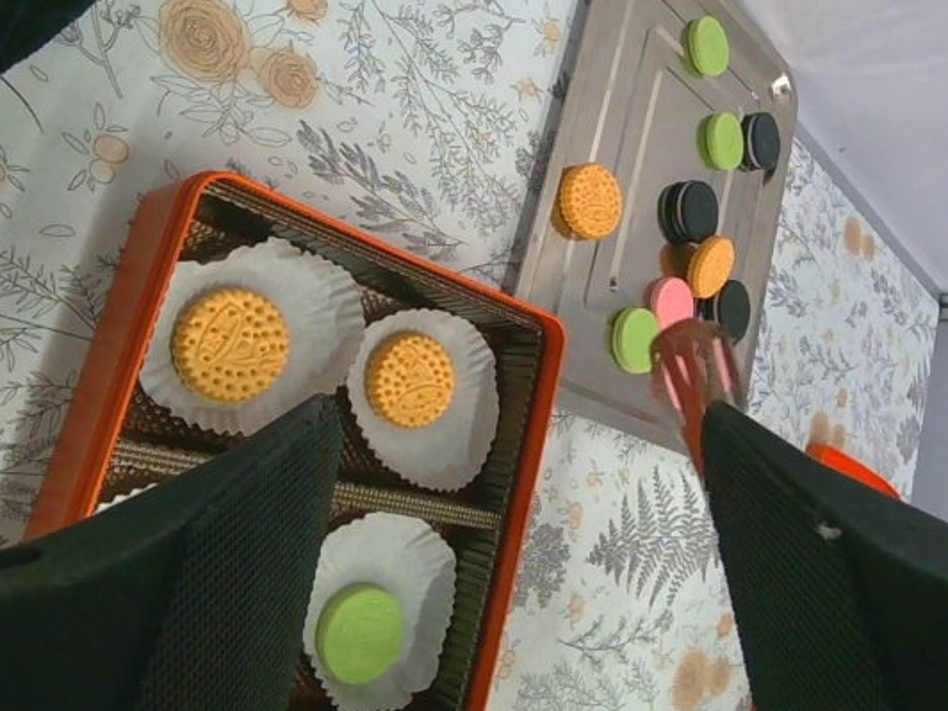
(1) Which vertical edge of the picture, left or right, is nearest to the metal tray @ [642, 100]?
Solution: Right.
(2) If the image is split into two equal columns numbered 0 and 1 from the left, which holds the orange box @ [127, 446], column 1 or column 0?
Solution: Column 0.
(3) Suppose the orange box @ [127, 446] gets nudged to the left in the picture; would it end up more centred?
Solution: No.
